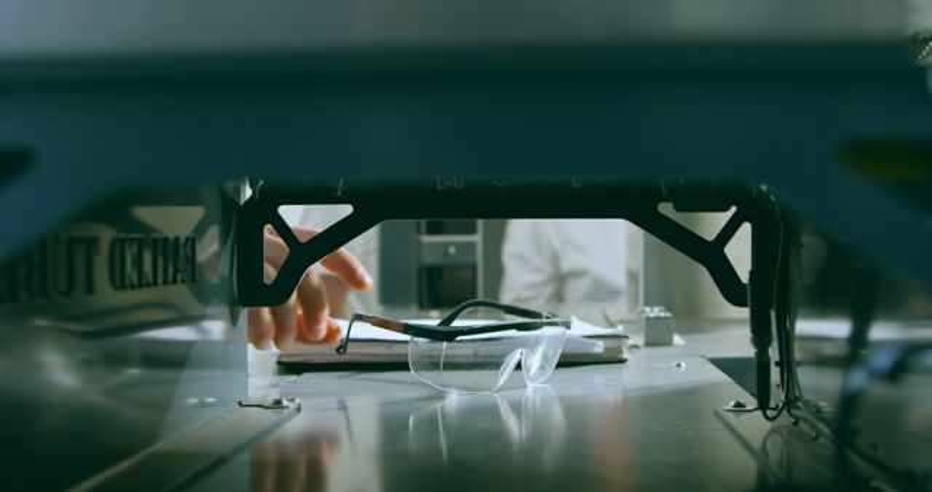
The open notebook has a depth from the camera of 1.063 meters.
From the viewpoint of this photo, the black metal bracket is 0.792 meters away.
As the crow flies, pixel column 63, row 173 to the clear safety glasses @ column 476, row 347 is 0.470 meters.
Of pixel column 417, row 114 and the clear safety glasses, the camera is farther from the clear safety glasses.
